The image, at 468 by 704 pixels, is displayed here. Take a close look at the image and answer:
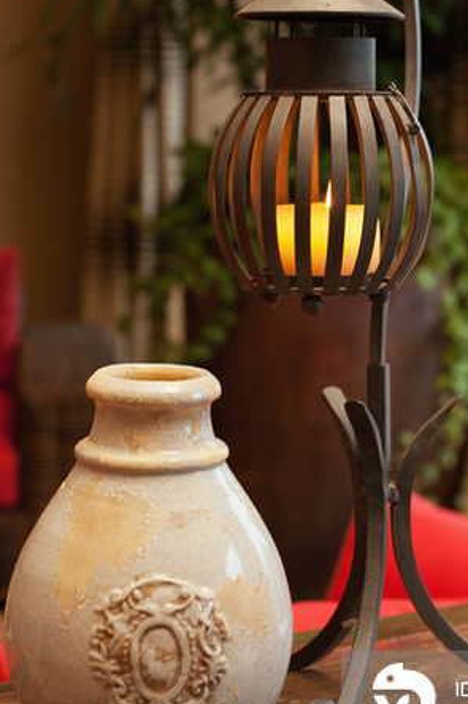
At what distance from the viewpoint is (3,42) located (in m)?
4.37

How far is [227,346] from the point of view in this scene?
2.67 m

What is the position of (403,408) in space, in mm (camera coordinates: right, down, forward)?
(403, 133, 2673)

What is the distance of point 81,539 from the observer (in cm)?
81

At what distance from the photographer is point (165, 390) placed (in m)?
0.82

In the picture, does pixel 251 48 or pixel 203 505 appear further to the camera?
pixel 251 48

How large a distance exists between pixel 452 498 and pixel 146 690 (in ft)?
7.51

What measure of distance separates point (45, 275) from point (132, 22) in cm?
127

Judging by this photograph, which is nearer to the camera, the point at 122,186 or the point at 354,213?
the point at 354,213

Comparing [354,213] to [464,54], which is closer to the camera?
[354,213]

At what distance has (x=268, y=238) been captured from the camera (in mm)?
932

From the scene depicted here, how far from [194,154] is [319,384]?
67cm

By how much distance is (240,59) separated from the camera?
289 centimetres

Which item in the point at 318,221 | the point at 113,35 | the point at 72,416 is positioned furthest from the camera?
the point at 113,35

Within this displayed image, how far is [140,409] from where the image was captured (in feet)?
2.71

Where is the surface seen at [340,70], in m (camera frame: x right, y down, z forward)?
(0.09, -0.23, 0.92)

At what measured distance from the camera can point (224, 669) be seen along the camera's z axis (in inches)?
31.3

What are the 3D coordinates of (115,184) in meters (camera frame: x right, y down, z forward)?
(-0.41, -0.57, 3.86)

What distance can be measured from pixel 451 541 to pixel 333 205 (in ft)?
2.46

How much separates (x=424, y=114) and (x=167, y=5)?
2.63 ft

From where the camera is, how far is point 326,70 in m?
0.92

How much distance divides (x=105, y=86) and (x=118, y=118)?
12cm

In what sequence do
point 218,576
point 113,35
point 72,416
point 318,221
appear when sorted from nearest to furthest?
point 218,576 < point 318,221 < point 72,416 < point 113,35
